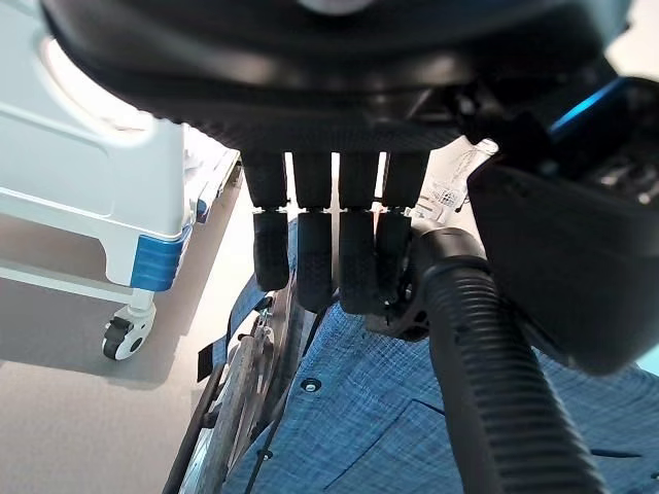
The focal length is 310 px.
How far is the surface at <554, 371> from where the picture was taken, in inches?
About 7.3 in.

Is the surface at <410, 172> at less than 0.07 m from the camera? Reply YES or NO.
NO.

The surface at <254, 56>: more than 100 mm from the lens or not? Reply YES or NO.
NO.

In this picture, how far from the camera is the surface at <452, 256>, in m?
About 0.088 m.

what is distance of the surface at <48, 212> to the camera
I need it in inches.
About 17.6 in.

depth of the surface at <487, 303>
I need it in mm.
About 74 mm.

